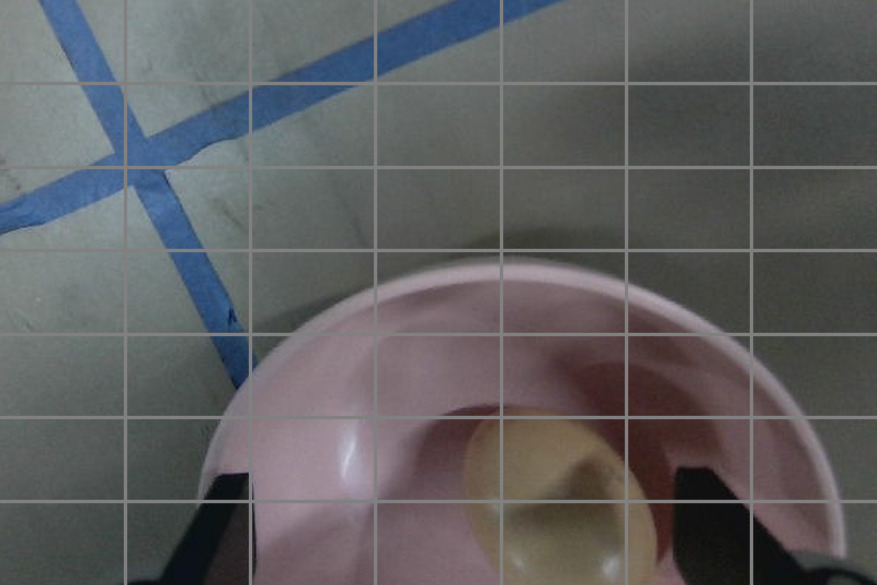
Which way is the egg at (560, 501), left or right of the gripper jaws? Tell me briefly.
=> Right, as far as I can tell.
